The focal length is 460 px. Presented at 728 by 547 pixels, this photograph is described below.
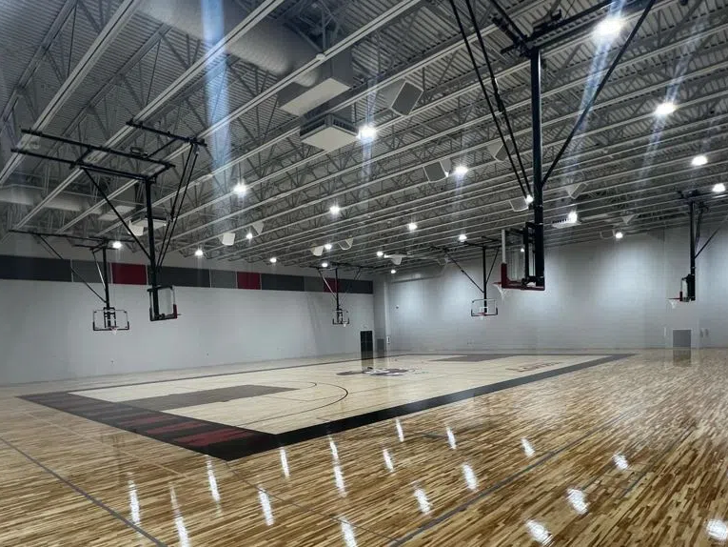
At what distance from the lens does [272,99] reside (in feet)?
30.5

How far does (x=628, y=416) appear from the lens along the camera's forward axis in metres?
7.25

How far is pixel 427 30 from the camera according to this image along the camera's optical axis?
287 inches

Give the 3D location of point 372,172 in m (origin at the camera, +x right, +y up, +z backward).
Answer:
(0.24, 2.88, -13.16)

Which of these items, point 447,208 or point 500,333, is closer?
point 447,208

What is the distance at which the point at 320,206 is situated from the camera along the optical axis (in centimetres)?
1639

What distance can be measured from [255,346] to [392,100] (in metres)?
19.4

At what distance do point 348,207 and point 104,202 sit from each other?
7198 millimetres

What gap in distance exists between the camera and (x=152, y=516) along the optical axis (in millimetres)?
3998

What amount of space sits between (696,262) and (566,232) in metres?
5.48

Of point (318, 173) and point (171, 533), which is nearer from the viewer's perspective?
point (171, 533)

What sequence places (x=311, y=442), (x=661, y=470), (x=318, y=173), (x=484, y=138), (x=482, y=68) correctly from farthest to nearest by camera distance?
(x=318, y=173), (x=484, y=138), (x=482, y=68), (x=311, y=442), (x=661, y=470)

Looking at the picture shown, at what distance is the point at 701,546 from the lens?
3172 millimetres

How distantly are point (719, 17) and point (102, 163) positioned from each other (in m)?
12.8

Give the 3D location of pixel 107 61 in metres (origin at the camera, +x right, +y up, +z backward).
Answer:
(-4.37, 3.60, -7.76)

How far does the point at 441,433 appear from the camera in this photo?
663 cm

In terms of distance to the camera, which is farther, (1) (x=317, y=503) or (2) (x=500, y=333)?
(2) (x=500, y=333)

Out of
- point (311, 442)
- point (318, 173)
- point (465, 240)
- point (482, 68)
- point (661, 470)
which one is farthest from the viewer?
point (465, 240)

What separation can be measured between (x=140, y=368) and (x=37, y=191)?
10038mm

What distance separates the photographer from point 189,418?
28.2 feet

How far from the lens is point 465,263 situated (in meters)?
26.8

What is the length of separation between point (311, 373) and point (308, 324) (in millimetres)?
11028

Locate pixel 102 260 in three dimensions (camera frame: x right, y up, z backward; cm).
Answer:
(-1163, 57, -2026)
